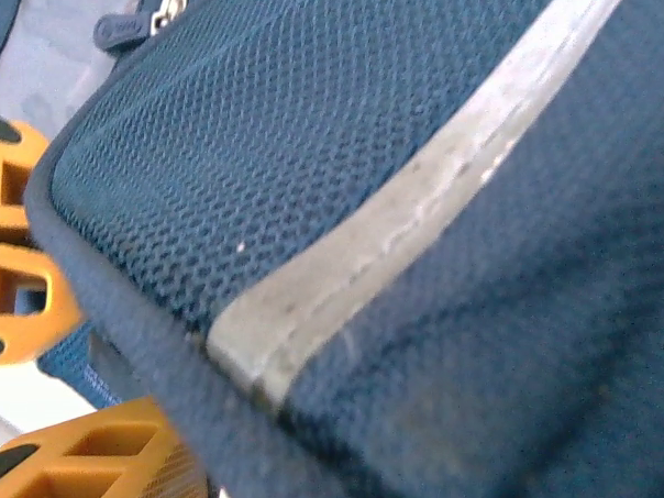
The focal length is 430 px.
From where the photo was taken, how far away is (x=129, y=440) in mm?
73

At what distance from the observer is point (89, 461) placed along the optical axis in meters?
0.061

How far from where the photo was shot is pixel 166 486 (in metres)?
0.060

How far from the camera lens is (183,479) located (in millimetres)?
66

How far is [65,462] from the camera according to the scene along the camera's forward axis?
0.060 m

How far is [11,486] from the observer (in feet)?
0.181

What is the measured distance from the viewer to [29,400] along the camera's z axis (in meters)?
0.270
